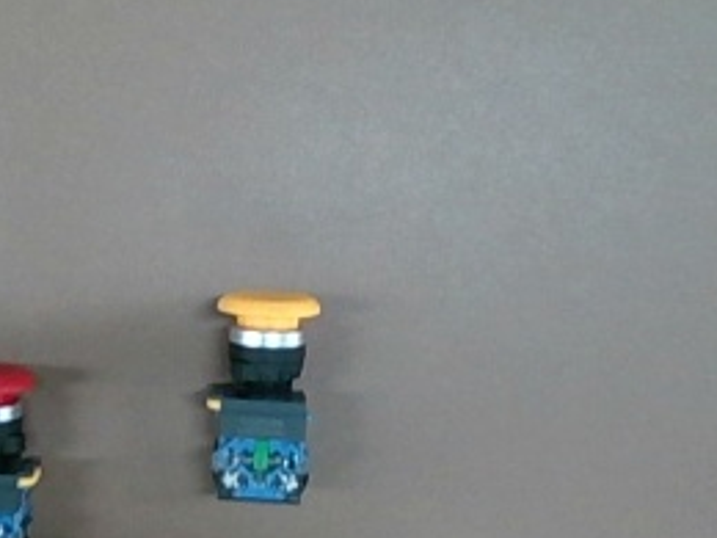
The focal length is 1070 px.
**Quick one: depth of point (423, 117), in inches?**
Close to 16.8 in.

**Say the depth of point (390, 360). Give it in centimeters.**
42.9 cm or so.

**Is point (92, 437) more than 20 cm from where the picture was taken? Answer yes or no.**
Yes.

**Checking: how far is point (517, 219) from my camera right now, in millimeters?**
432 mm from the camera.

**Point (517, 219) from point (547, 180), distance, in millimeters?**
18 mm or so.

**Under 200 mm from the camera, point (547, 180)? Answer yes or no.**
No.

